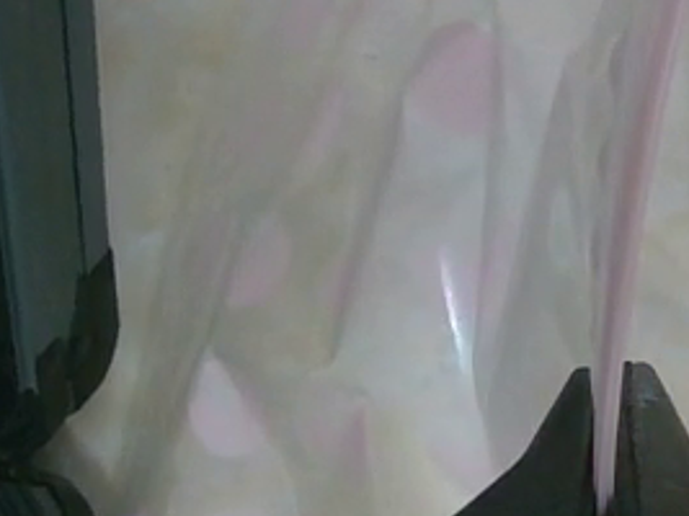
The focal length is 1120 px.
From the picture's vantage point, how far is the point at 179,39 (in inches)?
15.47

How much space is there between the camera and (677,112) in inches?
13.66

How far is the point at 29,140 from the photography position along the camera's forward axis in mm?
278

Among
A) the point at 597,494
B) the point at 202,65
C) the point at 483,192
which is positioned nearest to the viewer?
the point at 597,494

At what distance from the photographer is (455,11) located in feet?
1.215

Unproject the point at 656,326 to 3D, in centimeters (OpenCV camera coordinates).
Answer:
(9.8, 2.2, 34.0)

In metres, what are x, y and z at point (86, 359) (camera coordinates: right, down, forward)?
(-0.066, 0.027, 0.323)

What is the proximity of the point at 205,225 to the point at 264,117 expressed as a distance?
0.131ft

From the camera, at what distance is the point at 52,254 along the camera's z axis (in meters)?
0.298

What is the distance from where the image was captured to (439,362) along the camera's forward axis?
0.353 meters

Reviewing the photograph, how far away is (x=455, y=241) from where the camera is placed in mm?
357

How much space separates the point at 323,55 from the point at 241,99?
0.031 metres

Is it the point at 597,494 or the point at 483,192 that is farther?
the point at 483,192

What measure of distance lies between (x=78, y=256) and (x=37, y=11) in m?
0.068

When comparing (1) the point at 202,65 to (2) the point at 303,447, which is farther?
(1) the point at 202,65

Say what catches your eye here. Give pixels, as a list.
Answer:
- clear zip-top bag (532,117)

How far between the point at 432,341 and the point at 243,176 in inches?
3.25

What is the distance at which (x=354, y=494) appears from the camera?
354 mm
